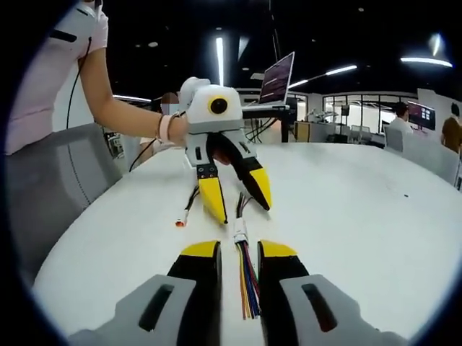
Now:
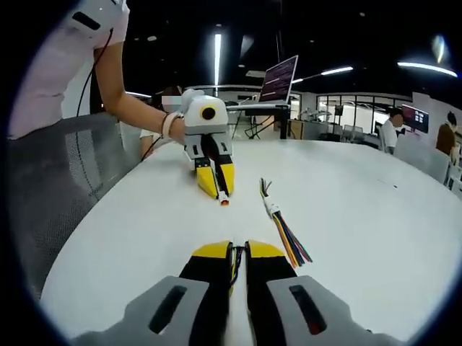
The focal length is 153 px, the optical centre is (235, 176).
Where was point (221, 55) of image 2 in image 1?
[224, 58]
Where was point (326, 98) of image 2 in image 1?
[332, 98]
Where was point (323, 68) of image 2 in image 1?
[327, 67]
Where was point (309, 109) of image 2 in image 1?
[315, 110]
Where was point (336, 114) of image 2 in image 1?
[342, 114]
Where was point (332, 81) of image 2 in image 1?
[337, 80]
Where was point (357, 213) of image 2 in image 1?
[358, 239]
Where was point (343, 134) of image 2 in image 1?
[350, 135]
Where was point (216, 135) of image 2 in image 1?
moved
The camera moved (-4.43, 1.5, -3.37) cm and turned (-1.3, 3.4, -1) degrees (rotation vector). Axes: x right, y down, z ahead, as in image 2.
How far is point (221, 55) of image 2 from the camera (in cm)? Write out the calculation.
In image 1: (224, 58)
Lens distortion: too large to triangulate
Estimated depth ≈ 306.2 cm
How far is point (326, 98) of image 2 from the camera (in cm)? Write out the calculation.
In image 1: (332, 98)
Lens distortion: too large to triangulate
Estimated depth ≈ 481.6 cm
